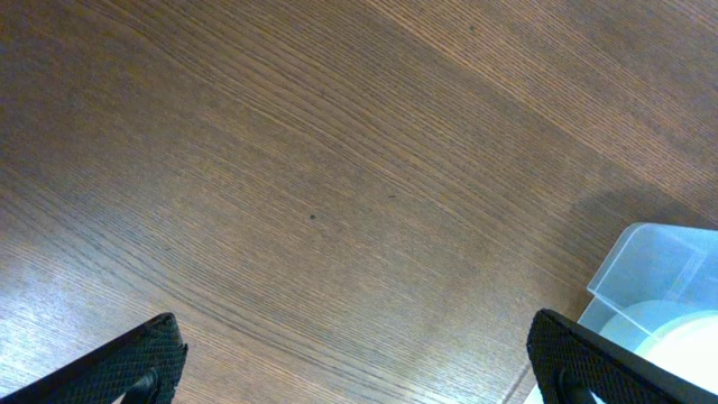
Question: Depth to the surface at 415,220, please. Answer in inches.
Answer: Measured from the camera, the surface at 415,220 is 11.4 inches away.

Question: checking depth order, the surface at 236,212 or the surface at 181,352 nearer the camera?
Answer: Of the surface at 236,212 and the surface at 181,352, the lower depth value goes to the surface at 181,352.

Question: Please tell me the depth of the surface at 138,134 as seen from the camera. Answer in inches.
Answer: Looking through the camera, the surface at 138,134 is about 10.5 inches away.

Question: Depth of the surface at 598,173 from the viewer (inches)?
Answer: As far as I can tell, the surface at 598,173 is 11.5 inches from the camera.

